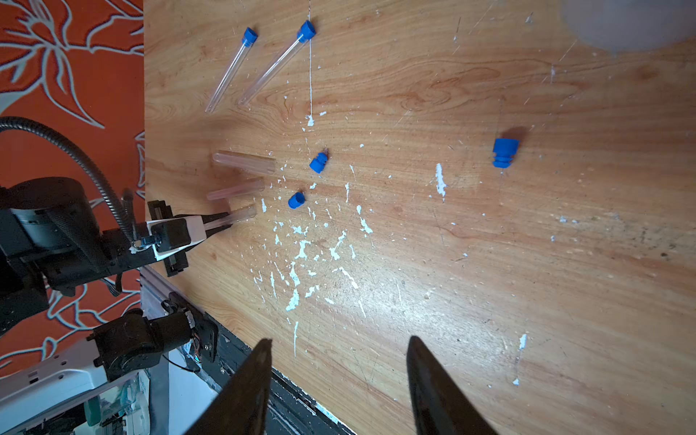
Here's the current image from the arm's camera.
Could you estimate how far the blue stopper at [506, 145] is from the gripper's fingertips in each direction? Please give signed x, y, z in millimetres, where the axes are x right, y down, z forward. -> (127, -98, 92)
